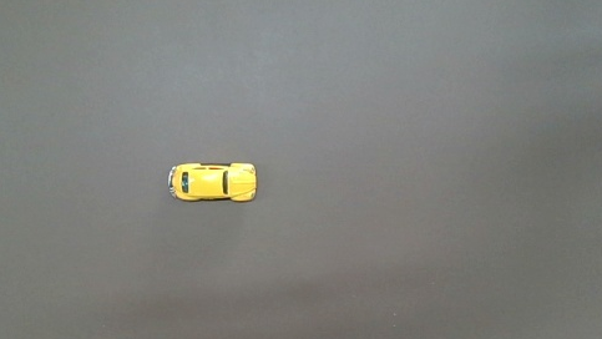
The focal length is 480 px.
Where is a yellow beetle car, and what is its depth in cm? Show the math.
Pixel: (191, 181)
Edge pixels: (168, 182), (256, 182)
Size in the image = 256 - 168 = 88 px
Actual size ≈ 11.0 cm
Distance from the camera = focal length × actual size / size in the image = 480 × 11.0 / 88 = 60.0 cm
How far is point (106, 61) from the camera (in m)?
0.606
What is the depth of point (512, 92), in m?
0.616
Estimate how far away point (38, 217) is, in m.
0.630
